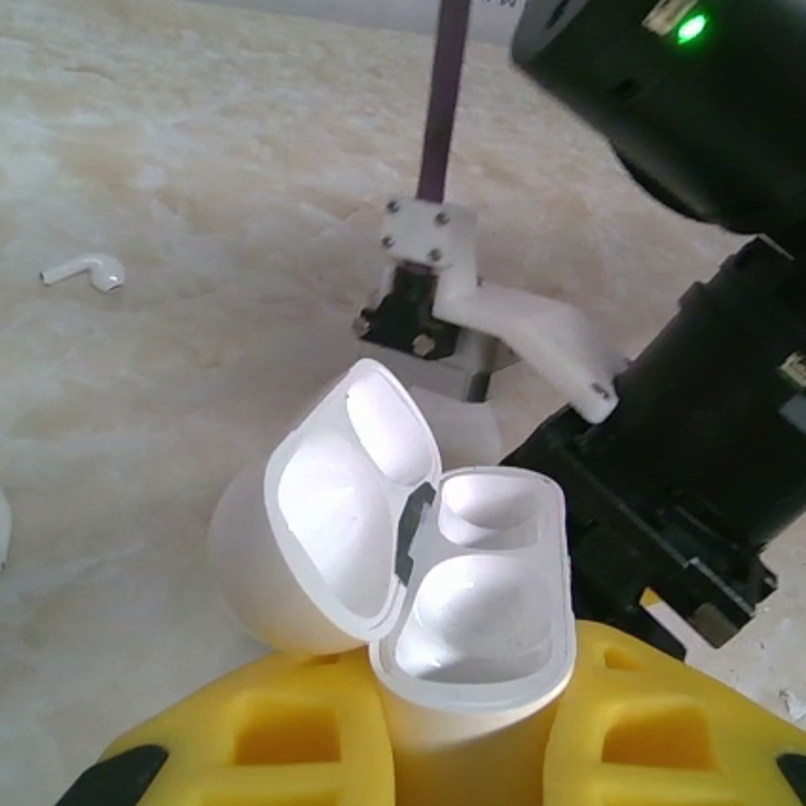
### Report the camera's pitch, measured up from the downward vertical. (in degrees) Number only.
47

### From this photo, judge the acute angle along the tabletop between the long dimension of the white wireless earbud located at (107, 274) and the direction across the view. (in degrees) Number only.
9

